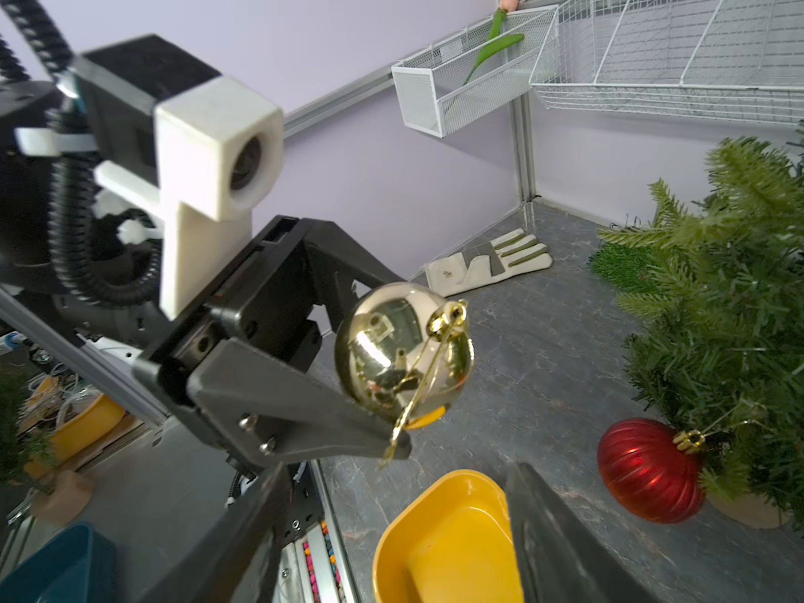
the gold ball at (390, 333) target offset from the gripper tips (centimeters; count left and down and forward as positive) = [0.3, -1.9, 4.4]
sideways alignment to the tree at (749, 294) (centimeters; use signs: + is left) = -20.6
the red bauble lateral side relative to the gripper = right
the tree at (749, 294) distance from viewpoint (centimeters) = 19.7
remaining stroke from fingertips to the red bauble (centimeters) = 7.5
